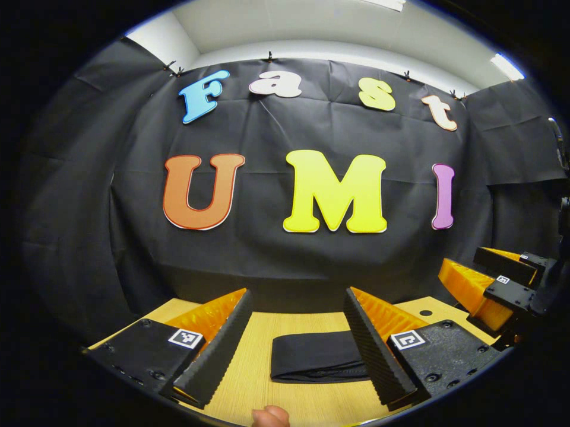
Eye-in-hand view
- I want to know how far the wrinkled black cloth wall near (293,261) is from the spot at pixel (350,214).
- about 22.1 centimetres
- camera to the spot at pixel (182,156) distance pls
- about 57.5 centimetres
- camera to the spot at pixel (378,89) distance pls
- about 62.5 centimetres
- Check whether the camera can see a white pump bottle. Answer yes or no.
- no
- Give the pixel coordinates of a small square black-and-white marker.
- (186,338)
